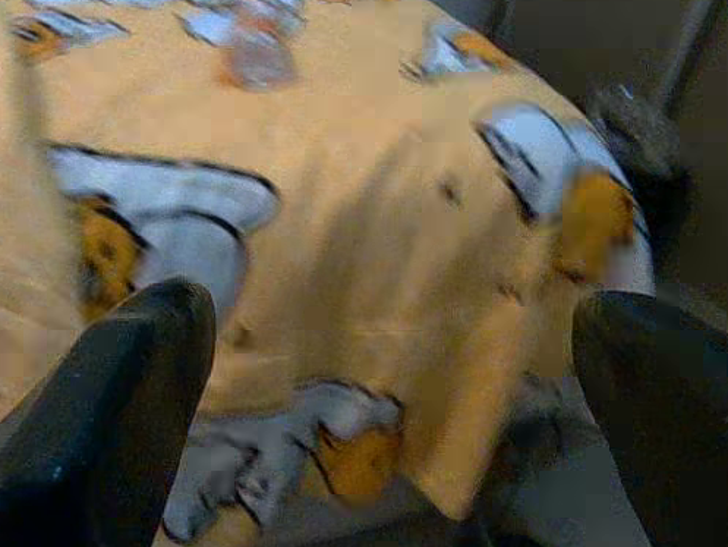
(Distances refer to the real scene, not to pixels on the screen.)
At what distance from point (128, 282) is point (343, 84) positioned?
0.253 m

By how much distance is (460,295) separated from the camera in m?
0.524

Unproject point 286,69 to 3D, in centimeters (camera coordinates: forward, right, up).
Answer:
(53.2, -7.1, 18.3)

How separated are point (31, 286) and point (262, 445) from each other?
239 mm

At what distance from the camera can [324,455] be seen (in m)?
0.566

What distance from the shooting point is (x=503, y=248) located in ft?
1.704

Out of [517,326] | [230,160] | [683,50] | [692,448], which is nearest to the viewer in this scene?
[692,448]

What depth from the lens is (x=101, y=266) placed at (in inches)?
16.27

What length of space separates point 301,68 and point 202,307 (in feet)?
1.576

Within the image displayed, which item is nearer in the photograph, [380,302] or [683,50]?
[380,302]

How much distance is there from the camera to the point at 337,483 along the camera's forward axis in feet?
1.943

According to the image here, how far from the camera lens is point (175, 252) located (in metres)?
0.433

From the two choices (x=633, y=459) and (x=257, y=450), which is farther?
(x=257, y=450)

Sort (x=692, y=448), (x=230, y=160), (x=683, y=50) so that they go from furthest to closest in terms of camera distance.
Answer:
(x=683, y=50) → (x=230, y=160) → (x=692, y=448)

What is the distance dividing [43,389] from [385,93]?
1.624 ft

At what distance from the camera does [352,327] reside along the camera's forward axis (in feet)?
1.663

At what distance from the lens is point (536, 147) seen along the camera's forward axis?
52.2 centimetres

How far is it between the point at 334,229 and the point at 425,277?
94 millimetres

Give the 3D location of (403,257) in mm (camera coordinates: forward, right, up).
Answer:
(492, 32, 13)

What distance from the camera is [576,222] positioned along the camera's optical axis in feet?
1.786

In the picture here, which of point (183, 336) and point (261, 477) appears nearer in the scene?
point (183, 336)

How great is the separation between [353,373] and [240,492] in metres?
0.149

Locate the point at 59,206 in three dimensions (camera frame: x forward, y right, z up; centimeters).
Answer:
(38.9, -20.2, 4.5)
